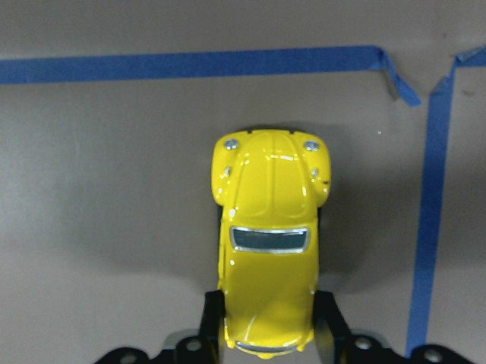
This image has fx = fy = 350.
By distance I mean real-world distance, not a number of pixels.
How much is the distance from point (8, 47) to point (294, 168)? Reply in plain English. My estimate is 129 mm.
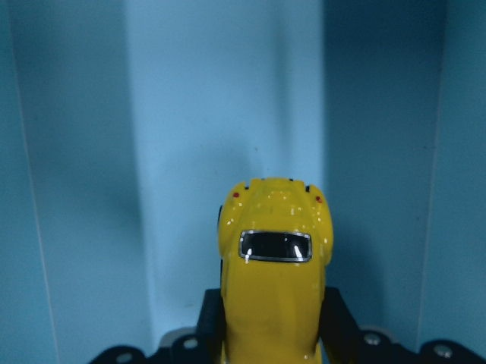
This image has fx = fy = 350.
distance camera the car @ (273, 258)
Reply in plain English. 133 mm, roughly.
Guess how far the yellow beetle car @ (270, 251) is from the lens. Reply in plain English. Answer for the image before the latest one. Somewhere near 134 mm.
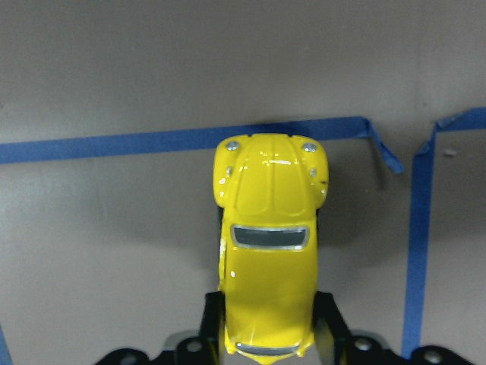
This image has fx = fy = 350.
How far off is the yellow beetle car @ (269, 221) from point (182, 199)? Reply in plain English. 61 mm or so.
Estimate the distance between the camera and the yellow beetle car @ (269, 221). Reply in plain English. About 135 mm.
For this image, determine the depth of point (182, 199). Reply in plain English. Roughly 179 mm from the viewpoint.
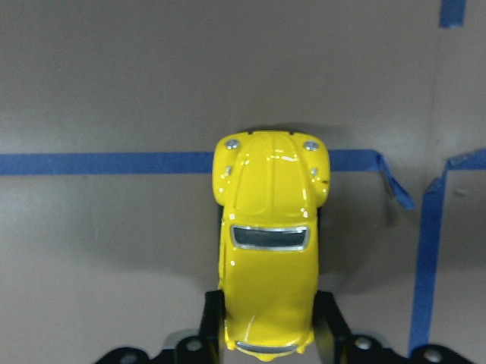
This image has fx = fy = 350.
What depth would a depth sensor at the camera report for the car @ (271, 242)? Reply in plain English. The depth is 135 mm.
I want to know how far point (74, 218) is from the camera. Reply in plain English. Maybe 169 mm.
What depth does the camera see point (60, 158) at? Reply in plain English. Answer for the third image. Point (60, 158) sits about 176 mm away.
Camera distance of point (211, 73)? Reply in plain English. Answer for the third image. About 161 mm from the camera.
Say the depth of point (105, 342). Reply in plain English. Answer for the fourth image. That's 184 mm.
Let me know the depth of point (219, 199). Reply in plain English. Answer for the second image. 192 mm from the camera.
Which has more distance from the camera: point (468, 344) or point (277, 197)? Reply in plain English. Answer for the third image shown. Point (468, 344) is the more distant one.
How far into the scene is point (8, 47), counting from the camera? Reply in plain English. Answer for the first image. Somewhere near 146 mm.
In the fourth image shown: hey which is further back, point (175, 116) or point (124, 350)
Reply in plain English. Point (175, 116) is the farther one.
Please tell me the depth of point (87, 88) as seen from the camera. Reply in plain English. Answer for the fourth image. Point (87, 88) sits about 155 mm away.
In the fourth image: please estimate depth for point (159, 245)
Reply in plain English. The depth is 171 mm.
